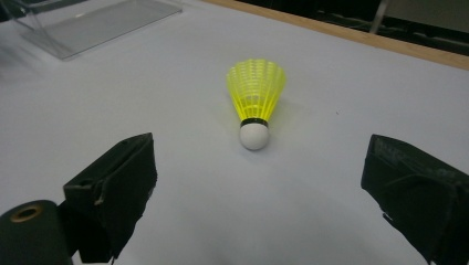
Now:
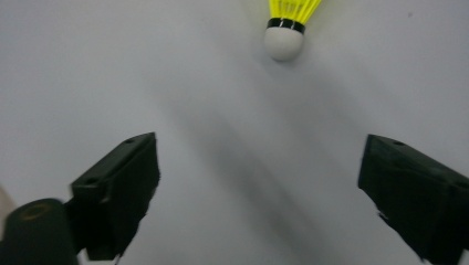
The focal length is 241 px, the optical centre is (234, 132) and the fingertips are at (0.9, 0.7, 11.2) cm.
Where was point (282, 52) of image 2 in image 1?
[255, 140]
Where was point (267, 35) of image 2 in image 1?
[241, 132]
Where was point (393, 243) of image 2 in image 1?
out of view
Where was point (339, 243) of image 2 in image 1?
out of view
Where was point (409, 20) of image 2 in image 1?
[338, 117]
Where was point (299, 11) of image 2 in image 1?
[260, 112]
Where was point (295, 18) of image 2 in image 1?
[259, 116]
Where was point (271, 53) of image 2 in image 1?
[246, 144]
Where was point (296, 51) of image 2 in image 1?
[265, 140]
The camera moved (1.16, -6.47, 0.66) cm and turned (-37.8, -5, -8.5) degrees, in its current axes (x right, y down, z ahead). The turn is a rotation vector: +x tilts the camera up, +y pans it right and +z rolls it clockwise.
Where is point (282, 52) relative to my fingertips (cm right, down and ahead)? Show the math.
Match in image 1: (255, 140)
Lens distortion: small
With the camera's turn undone = (255, 140) rotated by (37.8, 5, 8.5) degrees = (297, -37)
Disparity in y = -37 − 52 = -89 px
Pixels from centre = -37 − 132 = -169 px
Depth = (focal length × move down − pixels from centre × move ahead) ÷ disparity = (241 × (-6.47) − (-169) × 0.66) ÷ (-89) = (-1559.27 − (-111.54)) ÷ (-89) = -1447.73 ÷ (-89) = 16.3 cm
Right of the camera = (x − centre x) × depth ÷ focal length = (282 − 234) × 16.3 ÷ 241 = 3.2 cm
Down from the camera = (y − centre y) × depth ÷ focal length = (52 − 132) × 16.3 ÷ 241 = -5.4 cm
Offset = (right, down, depth) − fingertips = (3.2, -5.4, 16.3) − (0.9, 0.7, 11.2) = (2.3, -6.1, 5.1) cm
Would closing now pinch that exact spot? no
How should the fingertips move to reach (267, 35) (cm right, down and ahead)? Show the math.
Match in image 1: (241, 132)
Lens distortion: small
With the camera's turn undone = (241, 132) rotated by (37.8, 5, 8.5) degrees = (282, -52)
Disparity in y = -52 − 35 = -87 px
Pixels from centre = -52 − 132 = -184 px
Depth = (focal length × move down − pixels from centre × move ahead) ÷ disparity = (241 × (-6.47) − (-184) × 0.66) ÷ (-87) = (-1559.27 − (-121.44)) ÷ (-87) = -1437.83 ÷ (-87) = 16.5 cm
Right of the camera = (x − centre x) × depth ÷ focal length = (267 − 234) × 16.5 ÷ 241 = 2.3 cm
Down from the camera = (y − centre y) × depth ÷ focal length = (35 − 132) × 16.5 ÷ 241 = -6.6 cm
Offset = (right, down, depth) − fingertips = (2.3, -6.6, 16.5) − (0.9, 0.7, 11.2) = (1.4, -7.3, 5.3) cm
Would closing now pinch that exact spot? no
